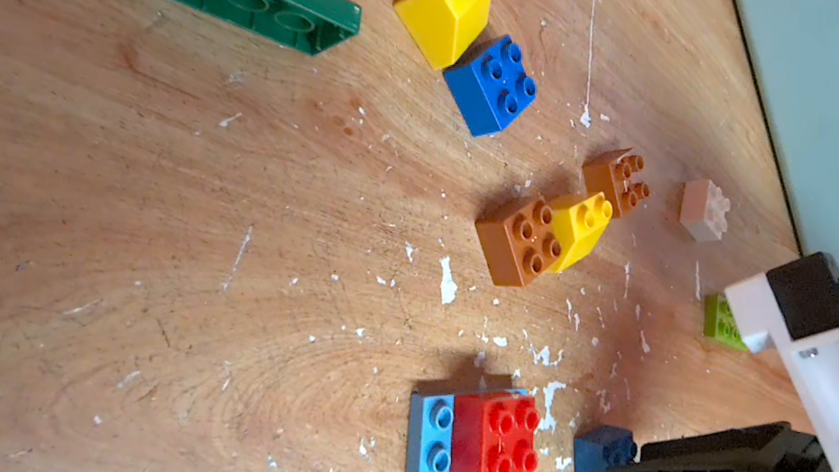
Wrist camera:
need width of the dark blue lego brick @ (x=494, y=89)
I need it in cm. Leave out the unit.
3.5

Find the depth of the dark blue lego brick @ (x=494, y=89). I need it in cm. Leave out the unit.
25.6

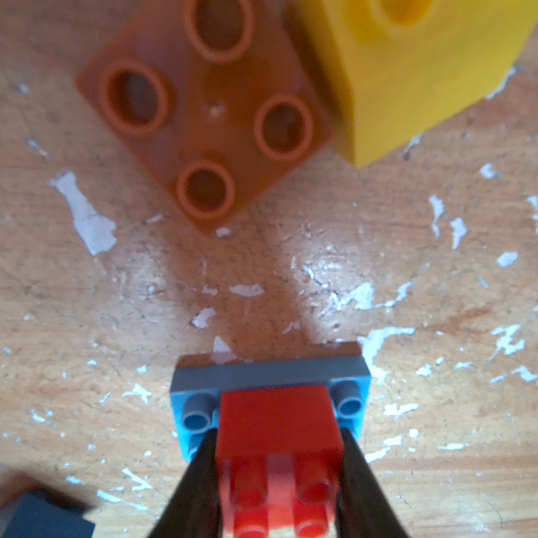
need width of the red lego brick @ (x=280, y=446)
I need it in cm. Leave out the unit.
3.1

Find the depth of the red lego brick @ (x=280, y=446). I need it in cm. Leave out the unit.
7.8

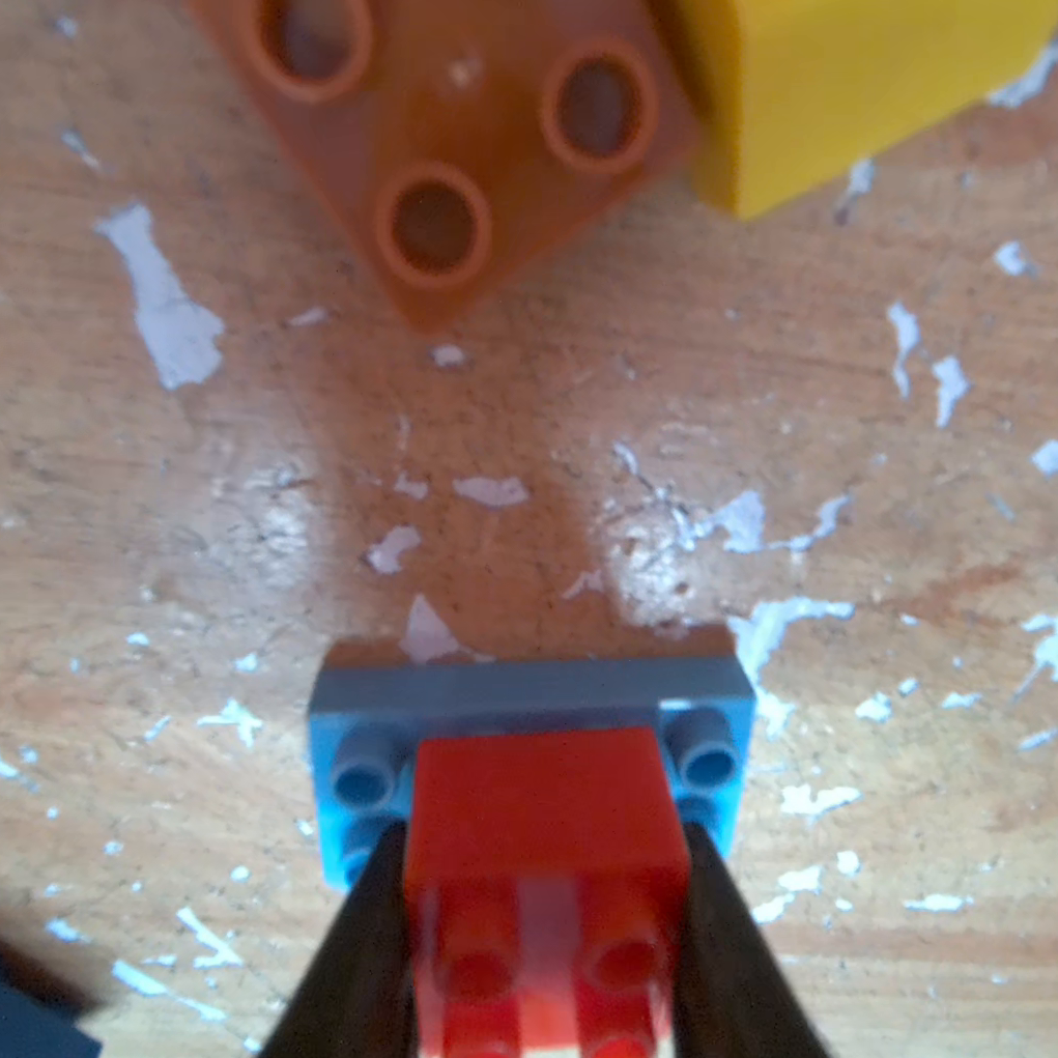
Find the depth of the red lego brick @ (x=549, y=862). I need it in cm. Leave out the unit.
7.8

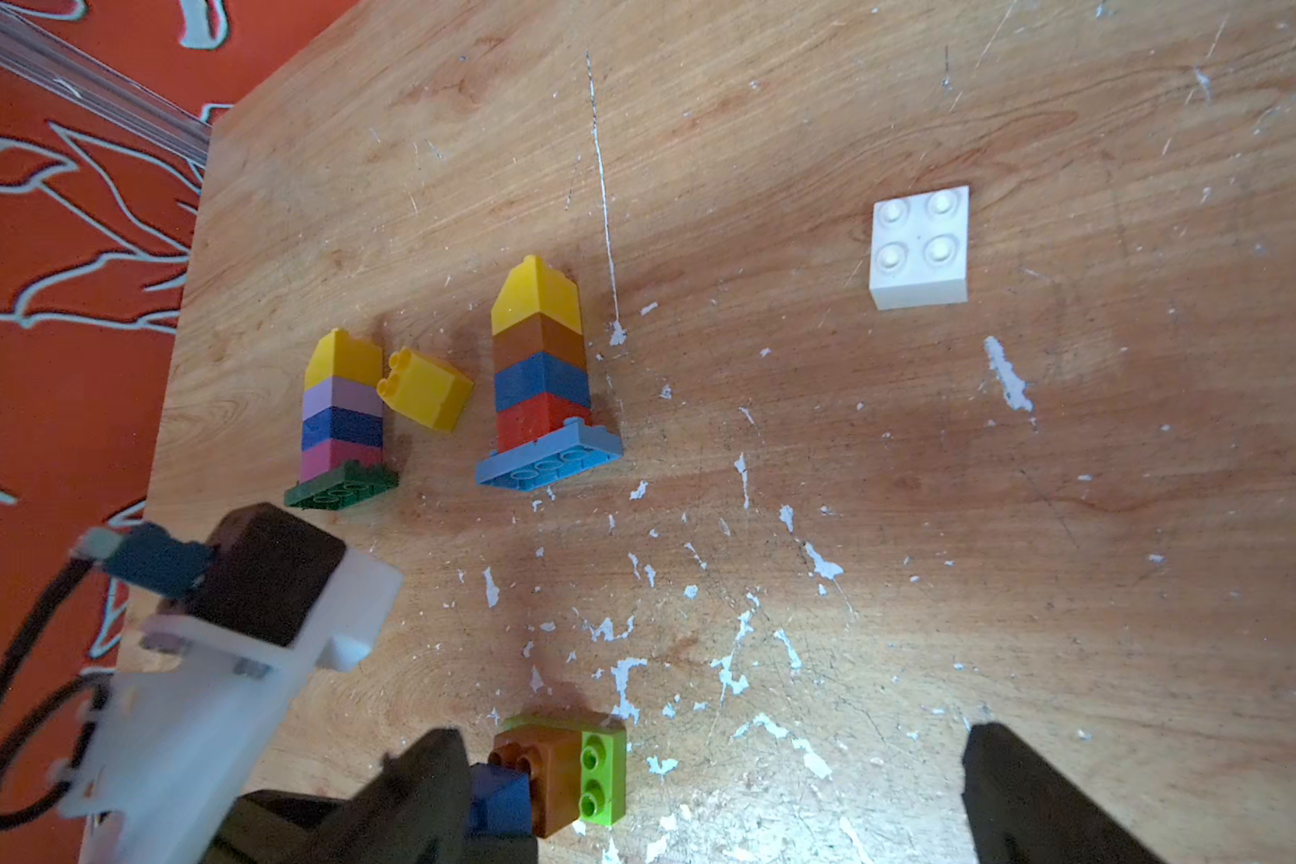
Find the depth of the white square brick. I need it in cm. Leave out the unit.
18.6

